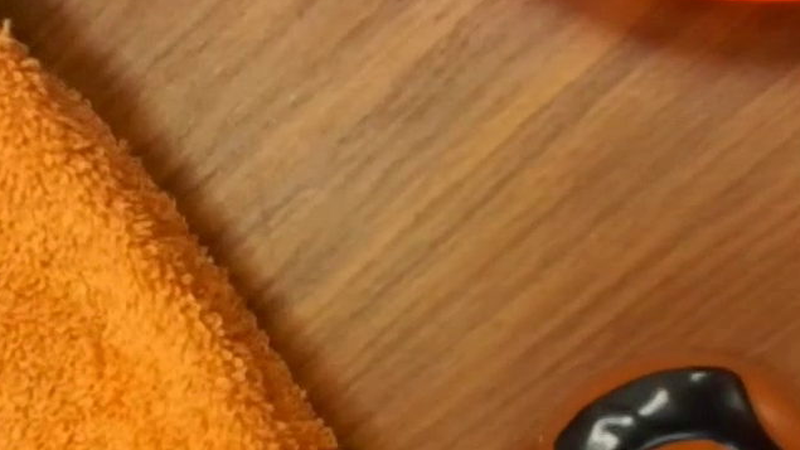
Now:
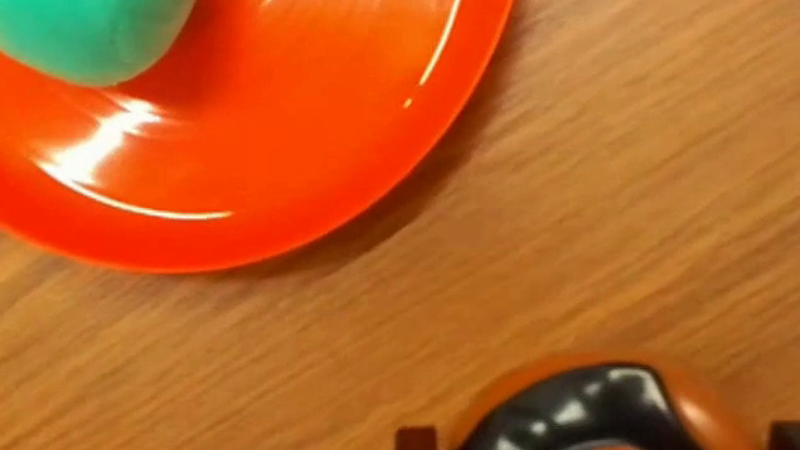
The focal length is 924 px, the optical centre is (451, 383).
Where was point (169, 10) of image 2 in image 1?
out of view
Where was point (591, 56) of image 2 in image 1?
out of view
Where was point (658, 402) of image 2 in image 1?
moved
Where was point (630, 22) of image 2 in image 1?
out of view
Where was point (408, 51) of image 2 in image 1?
out of view
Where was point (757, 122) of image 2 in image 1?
out of view
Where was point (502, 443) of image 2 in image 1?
moved
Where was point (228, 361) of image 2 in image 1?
out of view
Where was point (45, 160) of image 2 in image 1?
out of view
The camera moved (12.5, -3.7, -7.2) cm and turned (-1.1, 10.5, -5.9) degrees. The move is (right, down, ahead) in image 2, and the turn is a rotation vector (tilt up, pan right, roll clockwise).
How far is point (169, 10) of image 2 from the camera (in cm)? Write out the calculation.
Same point in image 1: out of view, so can't triangulate
Estimated depth ≈ 21.5 cm
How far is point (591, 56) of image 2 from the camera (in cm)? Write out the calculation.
Same point in image 1: out of view, so can't triangulate
Estimated depth ≈ 24.9 cm
